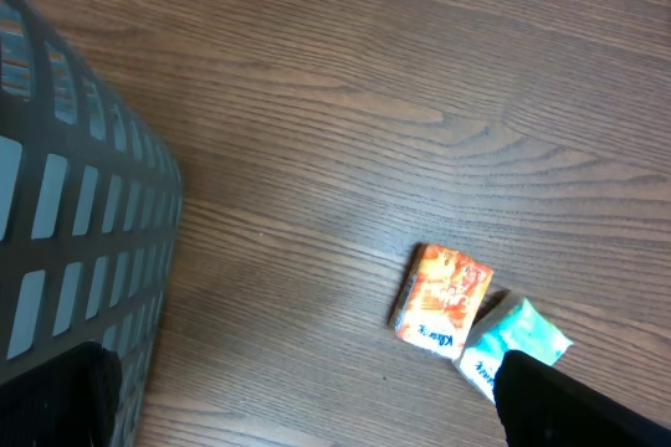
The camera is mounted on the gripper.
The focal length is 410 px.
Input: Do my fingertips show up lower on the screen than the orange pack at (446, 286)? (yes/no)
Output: yes
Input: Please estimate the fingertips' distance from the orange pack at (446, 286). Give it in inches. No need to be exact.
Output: 9 in
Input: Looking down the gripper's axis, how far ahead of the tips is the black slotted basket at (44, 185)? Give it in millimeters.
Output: 41 mm
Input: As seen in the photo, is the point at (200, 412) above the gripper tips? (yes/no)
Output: no
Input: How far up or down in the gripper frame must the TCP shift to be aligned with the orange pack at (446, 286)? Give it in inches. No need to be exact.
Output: down 4 in
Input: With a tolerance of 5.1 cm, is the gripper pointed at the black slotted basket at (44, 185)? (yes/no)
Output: no
